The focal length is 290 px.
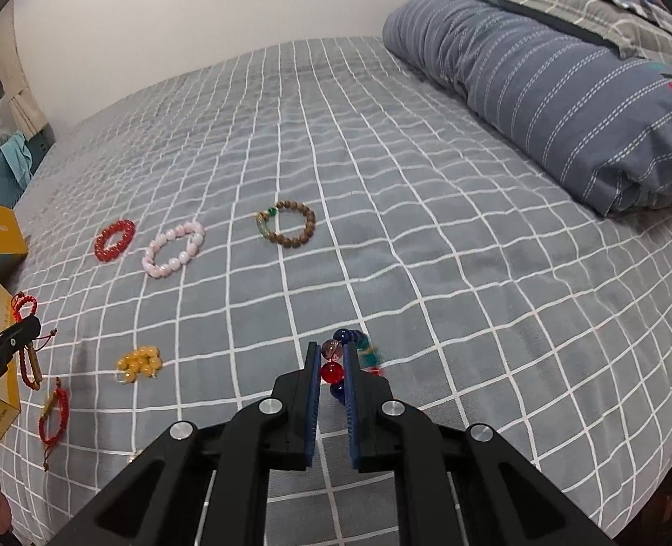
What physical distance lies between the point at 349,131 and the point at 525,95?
275 millimetres

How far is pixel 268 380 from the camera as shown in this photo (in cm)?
18.4

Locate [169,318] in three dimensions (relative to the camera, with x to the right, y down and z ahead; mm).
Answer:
(-145, 39, 217)

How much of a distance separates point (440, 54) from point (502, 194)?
43.0 centimetres

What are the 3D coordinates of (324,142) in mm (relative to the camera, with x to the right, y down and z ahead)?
(-17, -194, 394)

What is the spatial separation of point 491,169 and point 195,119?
626 millimetres

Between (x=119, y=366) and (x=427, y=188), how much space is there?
35.2cm

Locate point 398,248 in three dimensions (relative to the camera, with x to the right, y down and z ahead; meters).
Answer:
(0.054, -0.021, 0.243)

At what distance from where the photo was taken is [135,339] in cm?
20.5

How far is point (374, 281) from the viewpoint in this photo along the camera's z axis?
225mm

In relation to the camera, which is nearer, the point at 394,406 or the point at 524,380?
the point at 394,406

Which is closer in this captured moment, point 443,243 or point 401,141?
point 443,243

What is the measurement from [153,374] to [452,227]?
29.0 centimetres

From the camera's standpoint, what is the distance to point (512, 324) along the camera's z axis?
191mm

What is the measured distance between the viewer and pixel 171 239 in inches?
11.08

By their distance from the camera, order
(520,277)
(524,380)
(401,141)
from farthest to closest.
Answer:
1. (401,141)
2. (520,277)
3. (524,380)

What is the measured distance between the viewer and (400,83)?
1.904 feet

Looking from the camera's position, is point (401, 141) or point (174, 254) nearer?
point (174, 254)

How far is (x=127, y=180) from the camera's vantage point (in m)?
0.412

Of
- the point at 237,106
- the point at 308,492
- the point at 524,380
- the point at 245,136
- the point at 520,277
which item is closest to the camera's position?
the point at 308,492

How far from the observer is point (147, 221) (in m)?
0.316

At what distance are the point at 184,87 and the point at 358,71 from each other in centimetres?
57.0

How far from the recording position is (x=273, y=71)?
669mm
